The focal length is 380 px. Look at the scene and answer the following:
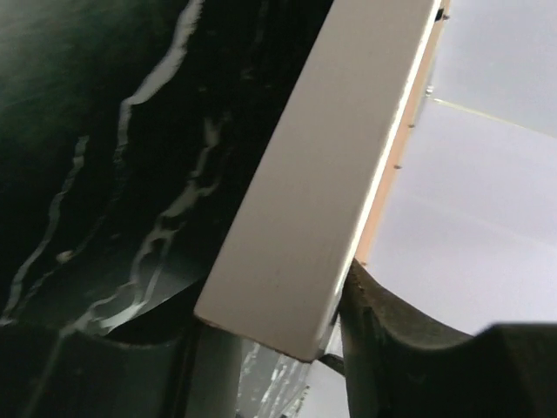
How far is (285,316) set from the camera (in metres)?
0.091

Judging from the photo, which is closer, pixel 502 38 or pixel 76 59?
pixel 76 59

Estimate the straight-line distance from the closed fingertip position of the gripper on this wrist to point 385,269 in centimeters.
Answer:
76.1

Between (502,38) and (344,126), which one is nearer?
(344,126)

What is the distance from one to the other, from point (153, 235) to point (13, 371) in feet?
0.333

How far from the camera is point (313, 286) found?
0.305 ft

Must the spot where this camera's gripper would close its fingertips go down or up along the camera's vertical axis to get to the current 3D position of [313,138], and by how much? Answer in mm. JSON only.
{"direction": "up", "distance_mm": 38}

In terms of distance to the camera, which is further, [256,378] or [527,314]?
[527,314]

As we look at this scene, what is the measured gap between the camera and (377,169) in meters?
0.100

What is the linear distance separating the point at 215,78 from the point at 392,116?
62 mm

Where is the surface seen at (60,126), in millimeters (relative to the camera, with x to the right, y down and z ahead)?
(-49, -18, 86)

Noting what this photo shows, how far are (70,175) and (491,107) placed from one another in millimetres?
939

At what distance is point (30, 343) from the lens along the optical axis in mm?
34

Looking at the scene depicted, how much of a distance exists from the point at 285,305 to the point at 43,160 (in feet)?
0.210

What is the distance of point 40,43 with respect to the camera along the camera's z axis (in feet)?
0.249

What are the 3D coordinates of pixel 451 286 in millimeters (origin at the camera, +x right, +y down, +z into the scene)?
(384, 171, 812)

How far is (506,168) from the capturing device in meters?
0.832

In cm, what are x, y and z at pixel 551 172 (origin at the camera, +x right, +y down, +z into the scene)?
(61.0, -8.1, 80.4)

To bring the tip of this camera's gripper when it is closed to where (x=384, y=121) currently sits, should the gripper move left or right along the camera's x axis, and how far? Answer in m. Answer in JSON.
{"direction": "right", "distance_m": 0.025}

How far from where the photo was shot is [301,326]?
0.295ft

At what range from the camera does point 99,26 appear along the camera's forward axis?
0.085m

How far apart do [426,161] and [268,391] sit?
2.169 feet

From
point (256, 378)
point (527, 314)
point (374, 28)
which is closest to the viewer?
point (374, 28)

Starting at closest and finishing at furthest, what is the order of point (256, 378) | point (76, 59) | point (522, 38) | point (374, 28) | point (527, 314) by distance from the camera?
point (76, 59)
point (374, 28)
point (256, 378)
point (522, 38)
point (527, 314)

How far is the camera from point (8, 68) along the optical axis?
0.072 meters

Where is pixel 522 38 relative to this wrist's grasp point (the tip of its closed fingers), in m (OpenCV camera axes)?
(0.412, -0.309, 0.468)

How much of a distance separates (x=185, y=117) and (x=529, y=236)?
0.887 m
